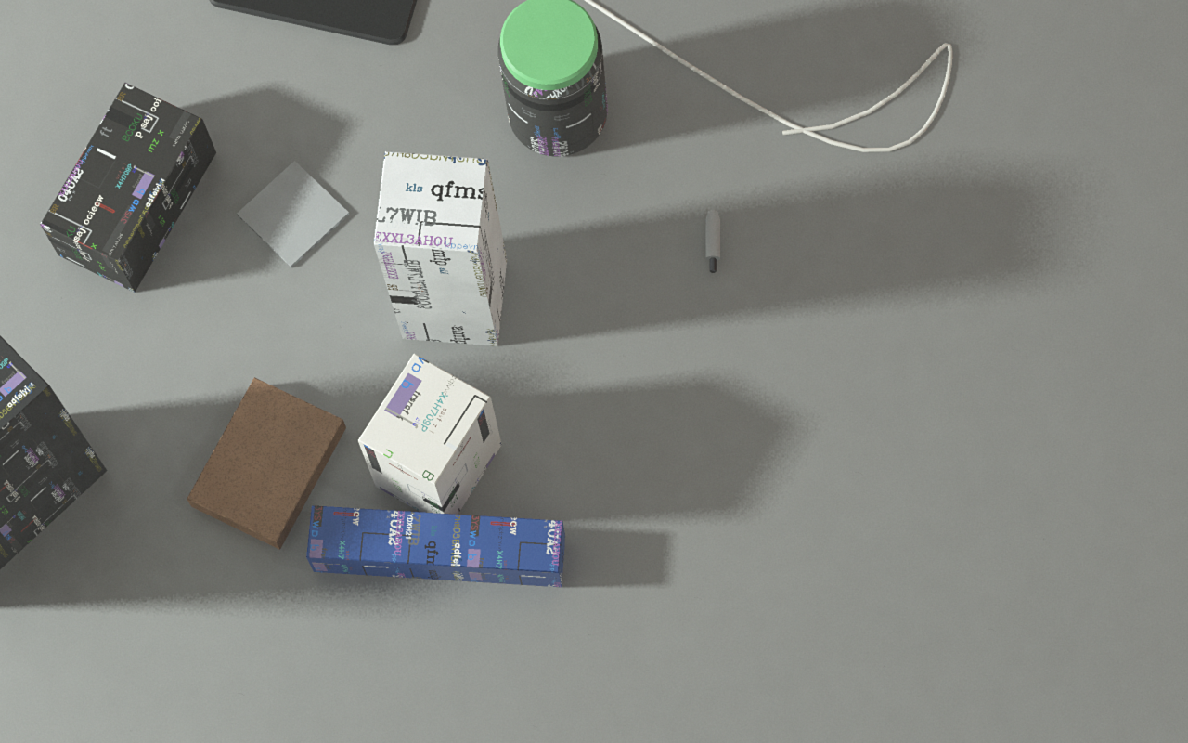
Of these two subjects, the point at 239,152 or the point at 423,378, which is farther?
the point at 239,152

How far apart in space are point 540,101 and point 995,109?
36.3cm

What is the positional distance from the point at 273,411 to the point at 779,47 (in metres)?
0.48

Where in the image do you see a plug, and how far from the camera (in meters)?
(713, 239), 2.346 meters

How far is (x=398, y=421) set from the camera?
7.205 feet

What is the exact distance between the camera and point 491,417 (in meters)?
2.24

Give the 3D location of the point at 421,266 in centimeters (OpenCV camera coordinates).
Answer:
(-12.1, -7.4, 218.0)

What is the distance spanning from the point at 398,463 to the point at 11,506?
28.4 centimetres

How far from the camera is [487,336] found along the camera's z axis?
231.8 cm

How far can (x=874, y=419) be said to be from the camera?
2.31 m

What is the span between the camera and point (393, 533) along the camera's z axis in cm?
225.0

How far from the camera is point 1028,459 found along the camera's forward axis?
2.29 metres

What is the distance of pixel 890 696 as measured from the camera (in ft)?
7.37

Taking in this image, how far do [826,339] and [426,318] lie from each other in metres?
0.30

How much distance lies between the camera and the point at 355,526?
2.25 meters

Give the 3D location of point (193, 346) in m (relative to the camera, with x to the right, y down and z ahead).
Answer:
(-0.303, -0.019, 2.347)
